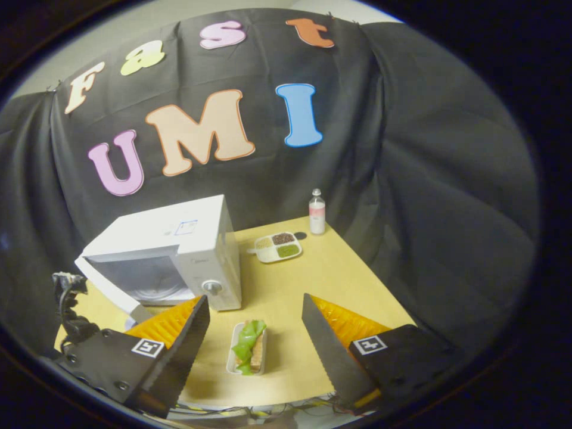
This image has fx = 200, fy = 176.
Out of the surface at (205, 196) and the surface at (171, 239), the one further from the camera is the surface at (205, 196).
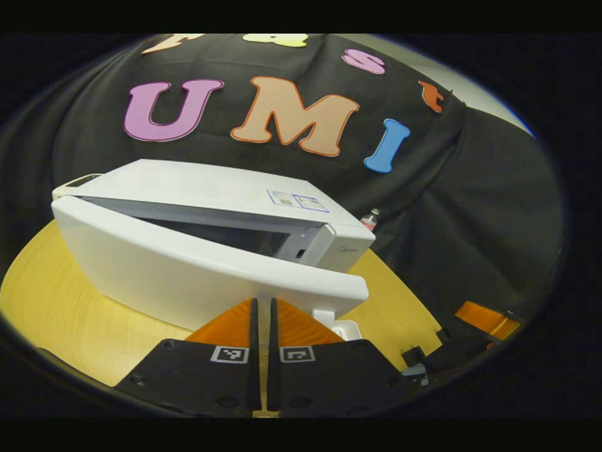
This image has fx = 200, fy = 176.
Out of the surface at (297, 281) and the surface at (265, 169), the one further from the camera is the surface at (265, 169).
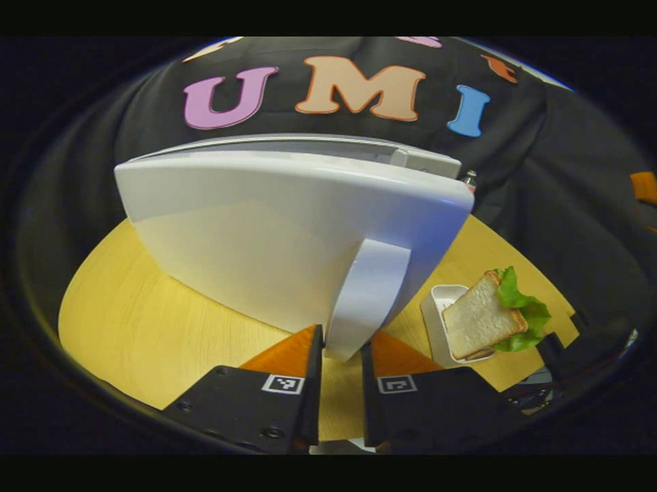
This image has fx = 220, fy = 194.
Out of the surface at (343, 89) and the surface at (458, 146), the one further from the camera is the surface at (458, 146).
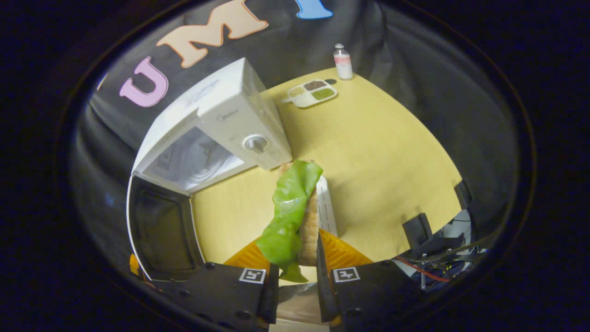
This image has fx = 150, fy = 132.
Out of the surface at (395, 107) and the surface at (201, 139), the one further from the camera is the surface at (201, 139).
